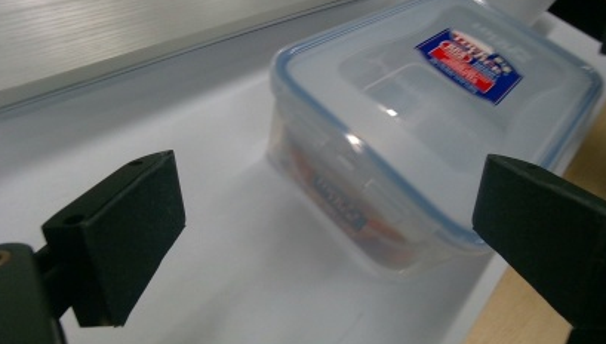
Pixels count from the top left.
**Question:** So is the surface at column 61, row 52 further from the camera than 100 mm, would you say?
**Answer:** yes

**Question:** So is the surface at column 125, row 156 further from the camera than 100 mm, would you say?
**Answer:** yes

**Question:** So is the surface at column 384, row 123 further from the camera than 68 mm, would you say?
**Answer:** yes

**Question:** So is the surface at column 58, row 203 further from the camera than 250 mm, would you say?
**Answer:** no

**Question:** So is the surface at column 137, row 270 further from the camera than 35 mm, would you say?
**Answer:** yes

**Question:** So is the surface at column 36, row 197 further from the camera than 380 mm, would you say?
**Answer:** no

